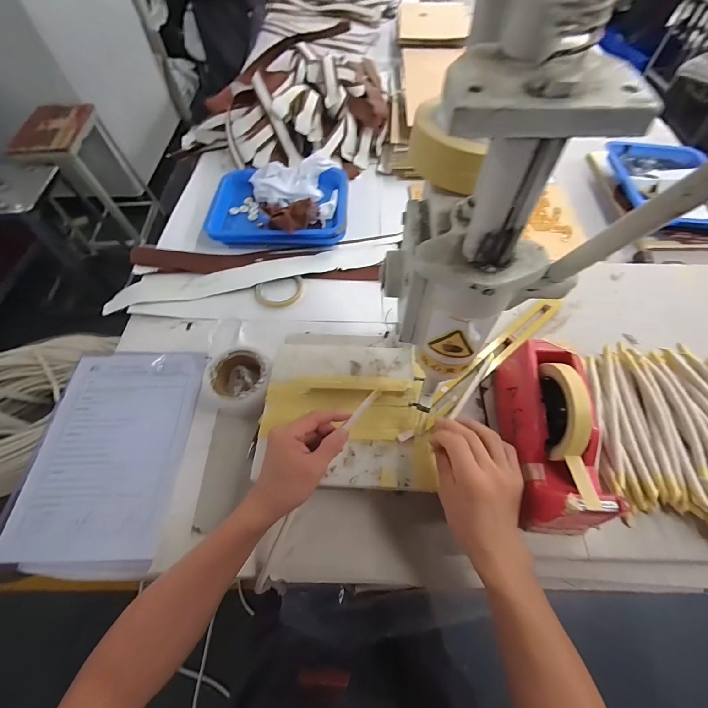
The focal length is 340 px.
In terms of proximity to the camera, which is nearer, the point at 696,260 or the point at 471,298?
the point at 471,298

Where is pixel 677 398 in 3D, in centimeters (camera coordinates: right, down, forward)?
(38.9, 5.4, 40.6)

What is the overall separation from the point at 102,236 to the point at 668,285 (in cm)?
193.8

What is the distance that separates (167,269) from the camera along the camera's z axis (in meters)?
0.633

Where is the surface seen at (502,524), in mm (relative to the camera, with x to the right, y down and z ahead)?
(144, 165, 327)

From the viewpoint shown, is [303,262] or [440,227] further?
[303,262]

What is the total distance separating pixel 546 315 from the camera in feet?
1.727

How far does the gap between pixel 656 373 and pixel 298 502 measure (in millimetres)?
467

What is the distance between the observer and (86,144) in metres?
1.310

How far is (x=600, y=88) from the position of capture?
0.147 metres

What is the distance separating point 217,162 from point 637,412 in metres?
0.929

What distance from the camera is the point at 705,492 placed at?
35.3cm

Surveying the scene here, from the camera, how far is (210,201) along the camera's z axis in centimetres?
73.1

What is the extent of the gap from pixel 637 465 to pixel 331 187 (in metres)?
0.721

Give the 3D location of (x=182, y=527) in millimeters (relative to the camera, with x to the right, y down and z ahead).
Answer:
(-220, 223, 433)

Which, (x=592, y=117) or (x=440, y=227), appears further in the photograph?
(x=440, y=227)

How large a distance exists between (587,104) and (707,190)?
7.7cm

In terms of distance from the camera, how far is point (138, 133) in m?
1.553

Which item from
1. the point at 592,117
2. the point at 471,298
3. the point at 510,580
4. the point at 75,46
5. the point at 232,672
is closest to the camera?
the point at 592,117

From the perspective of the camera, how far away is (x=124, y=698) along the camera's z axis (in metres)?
0.296

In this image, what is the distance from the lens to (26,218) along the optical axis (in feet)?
3.471

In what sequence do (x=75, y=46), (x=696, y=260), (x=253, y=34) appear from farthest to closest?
(x=75, y=46) → (x=253, y=34) → (x=696, y=260)

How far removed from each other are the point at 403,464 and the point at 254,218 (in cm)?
58.0
